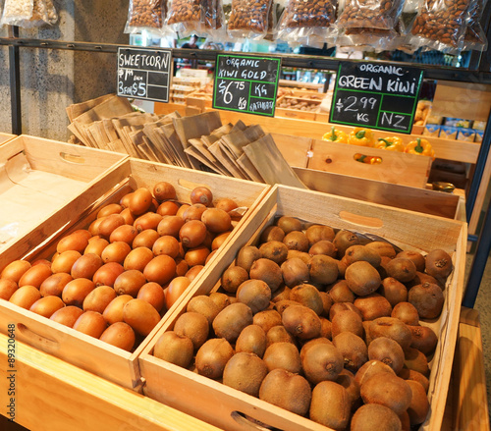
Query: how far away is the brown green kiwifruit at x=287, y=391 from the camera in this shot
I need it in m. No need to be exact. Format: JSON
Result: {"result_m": 0.68}
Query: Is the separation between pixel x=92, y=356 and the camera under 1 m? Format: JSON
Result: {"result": true}
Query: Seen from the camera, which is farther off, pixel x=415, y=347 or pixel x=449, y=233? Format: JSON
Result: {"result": "pixel x=449, y=233"}
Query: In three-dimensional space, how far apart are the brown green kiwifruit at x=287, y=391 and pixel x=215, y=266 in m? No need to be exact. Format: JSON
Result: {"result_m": 0.26}
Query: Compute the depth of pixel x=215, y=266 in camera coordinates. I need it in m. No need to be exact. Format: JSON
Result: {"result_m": 0.88}
